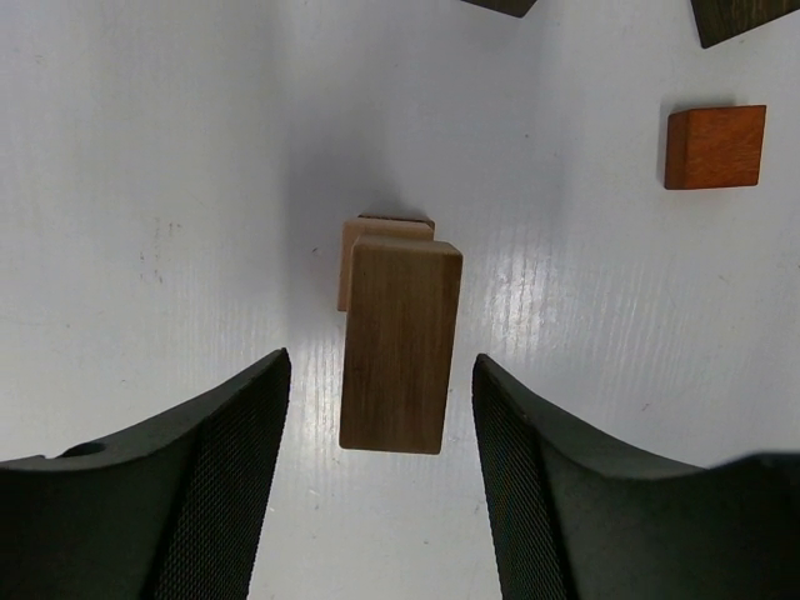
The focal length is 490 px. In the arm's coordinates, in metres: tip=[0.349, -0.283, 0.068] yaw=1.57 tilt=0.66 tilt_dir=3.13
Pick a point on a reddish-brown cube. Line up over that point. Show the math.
Reddish-brown cube: pixel (715, 144)
Going straight down, the gripper lands at: (378, 361)
Error right in the image ≈ 0.125 m
Error up in the image ≈ 0.070 m
Image right, in the arm's axes = (cos(yaw), sin(yaw)) = (cos(1.57), sin(1.57)) = (0.001, 1.000)
Image up, in the arm's axes = (-sin(yaw), cos(yaw)) = (-1.000, 0.001)
Move = error right × image right + error up × image up = 0.125 × (0.001, 1.000) + 0.070 × (-1.000, 0.001) = (-0.070, 0.125) m
Goal = tip + move = (0.349, -0.283) + (-0.070, 0.125) = (0.279, -0.158) m
Distance to move = √((-0.070)² + 0.125²) = 0.143 m
Lined up to begin with (within 0.02 m)? 0.143 ≥ 0.02, so no
